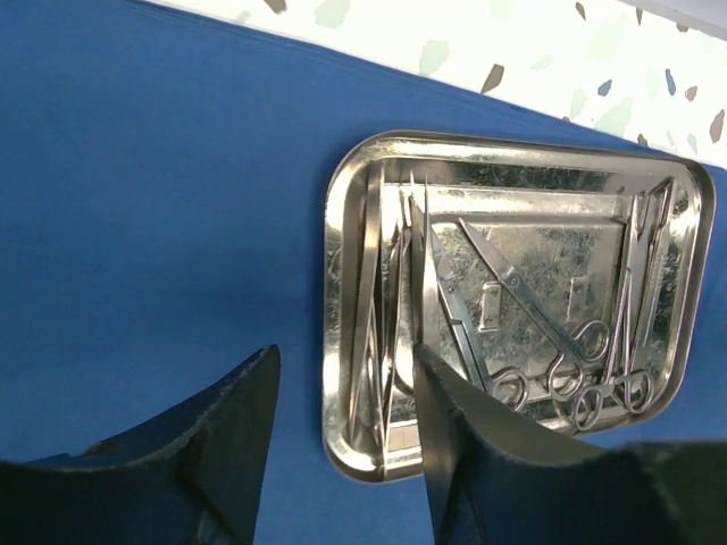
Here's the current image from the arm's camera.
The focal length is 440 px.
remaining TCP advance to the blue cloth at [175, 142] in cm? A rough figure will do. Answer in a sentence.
It's 7 centimeters.
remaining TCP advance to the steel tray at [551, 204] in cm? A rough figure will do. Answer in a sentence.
It's 10 centimeters.
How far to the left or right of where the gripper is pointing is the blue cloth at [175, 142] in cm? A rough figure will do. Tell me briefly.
6 centimeters left, roughly.
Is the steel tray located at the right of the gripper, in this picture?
Yes.
